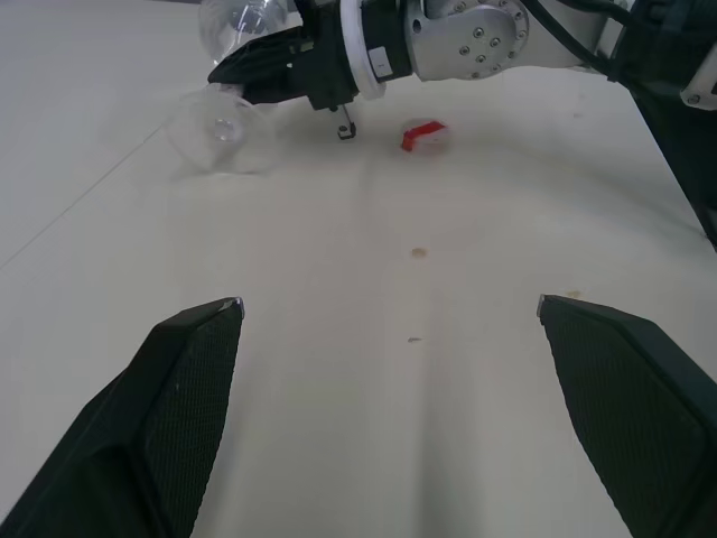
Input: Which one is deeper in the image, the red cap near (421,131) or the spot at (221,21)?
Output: The red cap near (421,131)
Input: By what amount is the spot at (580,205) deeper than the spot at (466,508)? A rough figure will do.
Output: Around 15 centimetres
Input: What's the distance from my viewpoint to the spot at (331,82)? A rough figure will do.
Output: Around 29 centimetres
